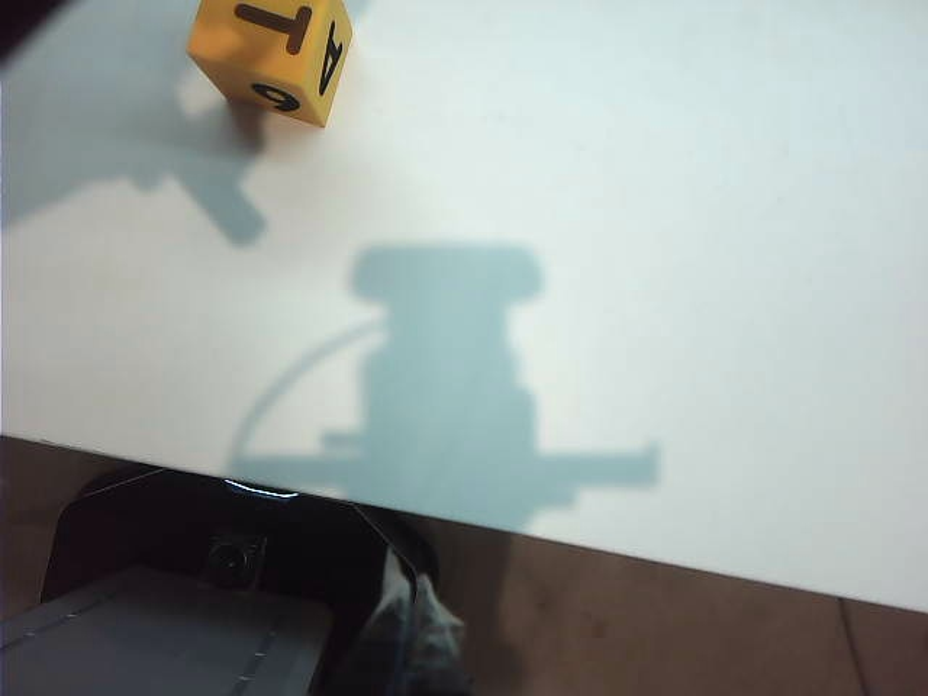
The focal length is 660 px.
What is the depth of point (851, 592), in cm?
32.8
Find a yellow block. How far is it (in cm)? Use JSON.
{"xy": [271, 54], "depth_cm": 27.6}
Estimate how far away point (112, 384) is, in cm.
32.0
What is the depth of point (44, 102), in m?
0.32
